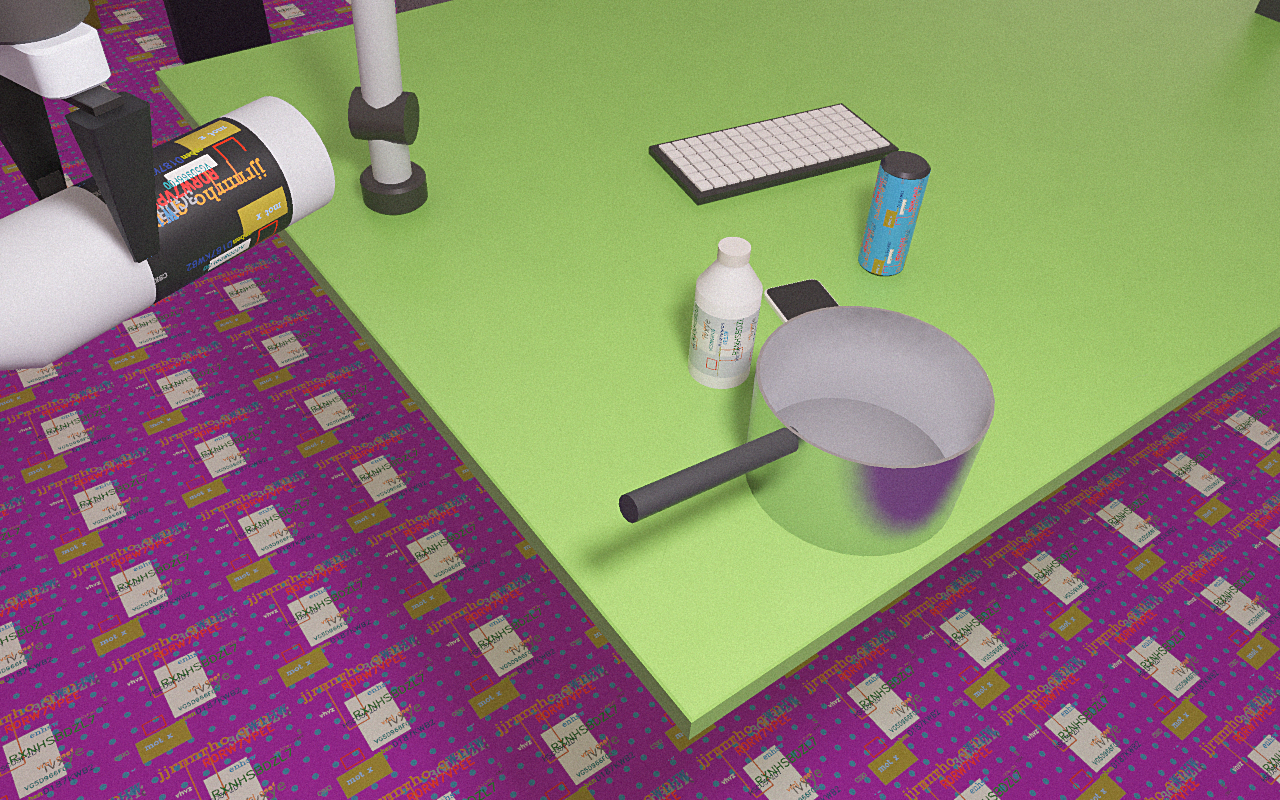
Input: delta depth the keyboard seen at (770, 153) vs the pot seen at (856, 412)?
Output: about 0.316 m
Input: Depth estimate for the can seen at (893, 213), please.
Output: about 1.112 m
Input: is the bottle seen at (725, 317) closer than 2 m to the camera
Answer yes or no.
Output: yes
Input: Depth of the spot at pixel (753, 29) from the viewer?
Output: about 1.622 m
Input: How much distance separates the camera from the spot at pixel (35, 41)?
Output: about 0.555 m
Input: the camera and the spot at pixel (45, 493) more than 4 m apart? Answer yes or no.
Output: no
